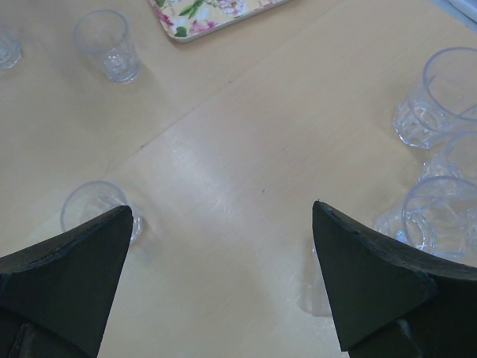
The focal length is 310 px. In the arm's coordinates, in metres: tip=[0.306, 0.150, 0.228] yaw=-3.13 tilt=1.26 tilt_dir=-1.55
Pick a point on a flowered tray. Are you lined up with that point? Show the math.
Flowered tray: pixel (193, 8)
Going straight down, the gripper lands at: (232, 259)
Error right in the image ≈ -0.053 m
Error up in the image ≈ 0.347 m
Image right, in the arm's axes = (cos(yaw), sin(yaw)) = (cos(-3.13), sin(-3.13)) = (-1.000, -0.012)
Image up, in the arm's axes = (-sin(yaw), cos(yaw)) = (0.012, -1.000)
Move = error right × image right + error up × image up = -0.053 × (-1.000, -0.012) + 0.347 × (0.012, -1.000) = (0.057, -0.346) m
Target = tip + move = (0.306, 0.150) + (0.057, -0.346) = (0.363, -0.196) m
Distance to move = √(0.057² + (-0.346)²) = 0.351 m
Lined up (within 0.02 m)? 0.351 ≥ 0.02, so no
